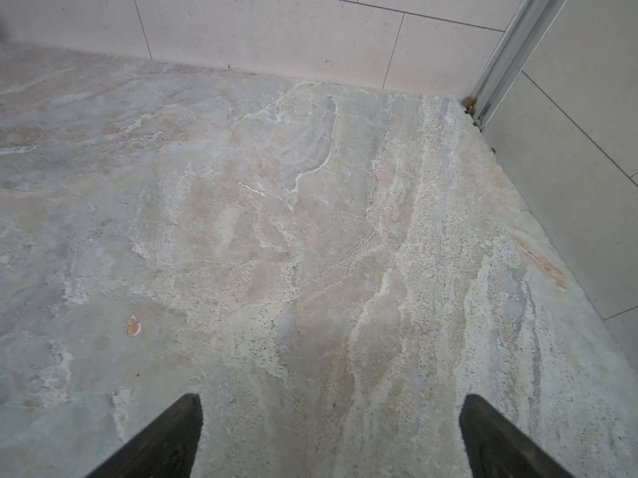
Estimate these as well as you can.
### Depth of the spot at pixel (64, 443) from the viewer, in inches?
approx. 5 in

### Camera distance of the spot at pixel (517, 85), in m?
approx. 0.38 m

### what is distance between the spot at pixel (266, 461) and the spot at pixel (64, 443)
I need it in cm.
approx. 10 cm

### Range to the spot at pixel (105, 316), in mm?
approx. 159 mm

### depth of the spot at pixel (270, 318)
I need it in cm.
approx. 17 cm

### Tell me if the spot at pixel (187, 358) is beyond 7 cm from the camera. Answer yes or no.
yes

